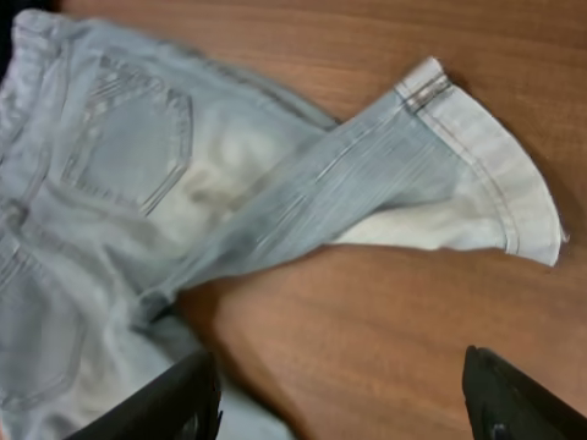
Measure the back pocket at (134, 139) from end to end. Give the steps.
Physical size ≈ 12.4 cm
Endpoints: (113, 203), (155, 76)
Apparent size = √((155 - 113)² + (203 - 76)²) = 134 px
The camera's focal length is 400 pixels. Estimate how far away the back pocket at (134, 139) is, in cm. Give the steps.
Depth = focal length × physical size / apparent size = 400 × 12.4 / 134 = 37.0 cm
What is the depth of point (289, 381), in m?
0.321
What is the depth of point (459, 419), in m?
0.287
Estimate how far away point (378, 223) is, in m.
0.303
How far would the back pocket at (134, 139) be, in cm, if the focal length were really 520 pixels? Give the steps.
Depth = focal length × physical size / apparent size = 520 × 12.4 / 134 = 48.1 cm
